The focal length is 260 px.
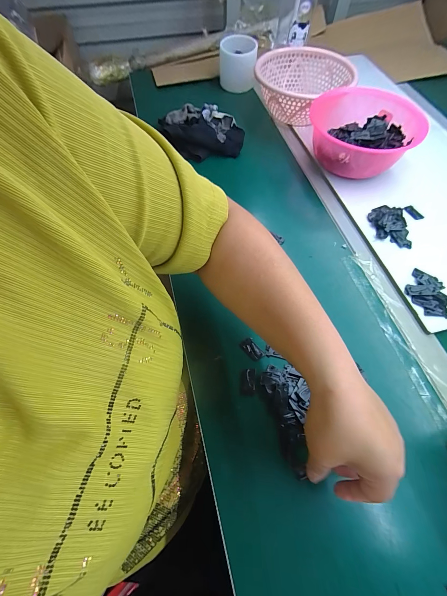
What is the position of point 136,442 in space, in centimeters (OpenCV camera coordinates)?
(-6.9, 11.6, 19.0)

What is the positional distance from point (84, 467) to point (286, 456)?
218 mm

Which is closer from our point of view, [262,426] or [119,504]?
[119,504]

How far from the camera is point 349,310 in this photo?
375 millimetres

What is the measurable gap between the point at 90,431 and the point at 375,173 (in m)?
0.57

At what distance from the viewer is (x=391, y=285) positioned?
394 mm

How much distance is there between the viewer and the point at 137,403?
7.60 inches

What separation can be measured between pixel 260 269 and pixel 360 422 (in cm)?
15.1

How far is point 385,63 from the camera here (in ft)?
2.57

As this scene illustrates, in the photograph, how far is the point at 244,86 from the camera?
689mm

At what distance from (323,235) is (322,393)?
0.32 m

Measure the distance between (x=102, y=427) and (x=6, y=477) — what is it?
56 millimetres

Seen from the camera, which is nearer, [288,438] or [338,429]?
[338,429]

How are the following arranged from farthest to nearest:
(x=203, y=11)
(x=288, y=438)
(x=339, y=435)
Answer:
(x=203, y=11) > (x=288, y=438) > (x=339, y=435)

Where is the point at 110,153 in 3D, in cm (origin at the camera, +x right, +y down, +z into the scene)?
(-7.3, -9.1, 17.8)

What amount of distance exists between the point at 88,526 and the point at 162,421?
8.1 cm

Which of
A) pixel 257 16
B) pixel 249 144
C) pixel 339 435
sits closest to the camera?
pixel 339 435

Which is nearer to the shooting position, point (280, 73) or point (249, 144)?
point (249, 144)

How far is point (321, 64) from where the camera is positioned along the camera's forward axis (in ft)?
2.02

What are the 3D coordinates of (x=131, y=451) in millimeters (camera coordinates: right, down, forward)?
(-72, 122, 185)

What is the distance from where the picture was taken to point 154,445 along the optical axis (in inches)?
7.77

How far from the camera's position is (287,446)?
0.927ft

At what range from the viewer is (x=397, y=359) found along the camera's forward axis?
1.101 ft
